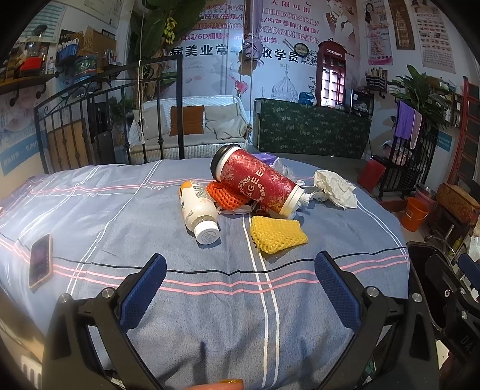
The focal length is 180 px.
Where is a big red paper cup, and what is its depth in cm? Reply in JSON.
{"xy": [256, 183], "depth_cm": 34.6}
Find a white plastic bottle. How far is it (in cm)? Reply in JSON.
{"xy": [199, 210], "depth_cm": 30.9}
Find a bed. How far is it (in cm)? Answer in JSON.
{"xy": [90, 216], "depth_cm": 33.9}
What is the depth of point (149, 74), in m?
1.597
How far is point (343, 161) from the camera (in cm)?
236.3
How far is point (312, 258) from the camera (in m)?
0.271
